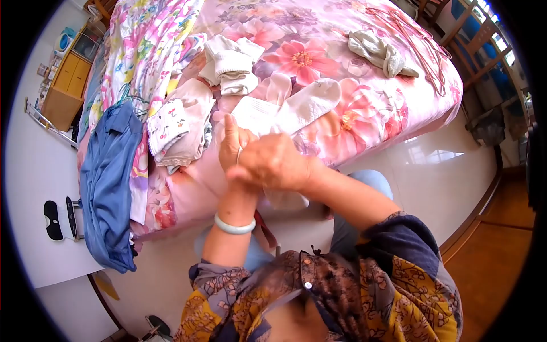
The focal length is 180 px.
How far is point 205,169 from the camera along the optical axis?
36.1cm

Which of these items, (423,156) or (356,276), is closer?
(356,276)

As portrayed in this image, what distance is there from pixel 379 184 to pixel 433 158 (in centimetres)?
248.6

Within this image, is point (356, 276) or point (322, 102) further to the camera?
point (322, 102)

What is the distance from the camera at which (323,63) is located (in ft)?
1.174

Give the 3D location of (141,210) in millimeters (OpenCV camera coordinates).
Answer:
(-354, 117, 366)

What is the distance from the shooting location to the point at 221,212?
0.965 feet

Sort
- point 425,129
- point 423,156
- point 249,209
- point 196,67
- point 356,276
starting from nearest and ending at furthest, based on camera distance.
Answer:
point 356,276 < point 249,209 < point 196,67 < point 425,129 < point 423,156

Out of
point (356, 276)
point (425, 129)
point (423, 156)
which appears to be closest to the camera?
point (356, 276)

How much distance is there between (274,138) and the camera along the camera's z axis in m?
0.251

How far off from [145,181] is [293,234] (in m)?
0.697

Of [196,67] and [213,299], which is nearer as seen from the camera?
[213,299]

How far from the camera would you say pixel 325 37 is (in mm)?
366

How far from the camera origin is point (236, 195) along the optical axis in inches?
10.96

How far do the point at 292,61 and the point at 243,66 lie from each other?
121mm

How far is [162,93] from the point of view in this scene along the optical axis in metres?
0.382

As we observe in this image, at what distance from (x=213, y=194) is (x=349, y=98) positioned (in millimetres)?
353

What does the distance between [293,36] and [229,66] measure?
21.0 cm

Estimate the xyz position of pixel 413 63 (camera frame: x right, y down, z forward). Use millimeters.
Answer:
(398, -290, 303)

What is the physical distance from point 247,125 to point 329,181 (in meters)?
0.202

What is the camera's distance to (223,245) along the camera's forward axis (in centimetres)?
28.4

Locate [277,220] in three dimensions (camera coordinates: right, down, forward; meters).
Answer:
(0.029, 0.259, 0.825)

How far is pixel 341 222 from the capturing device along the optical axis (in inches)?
14.98
